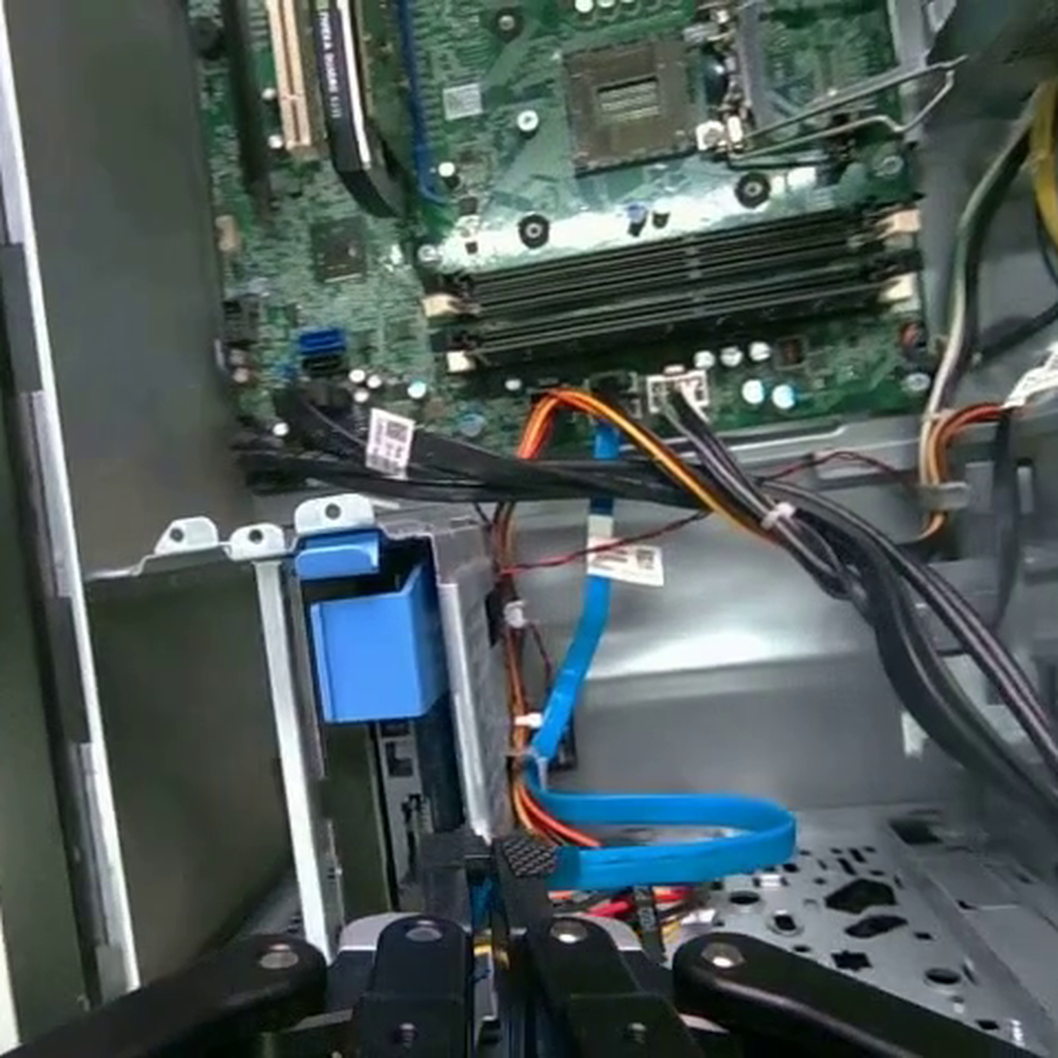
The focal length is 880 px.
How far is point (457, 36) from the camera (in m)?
0.316
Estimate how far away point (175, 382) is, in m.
0.273
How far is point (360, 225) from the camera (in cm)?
32.5
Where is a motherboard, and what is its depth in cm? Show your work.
Pixel: (490, 203)
Opposite edges: (217, 224), (918, 224)
Size in the image = 918 - 217 = 701 px
Real size: about 24.3 cm
Depth = focal length * real size / size in the image = 880 * 24.3 / 701 = 30.5 cm
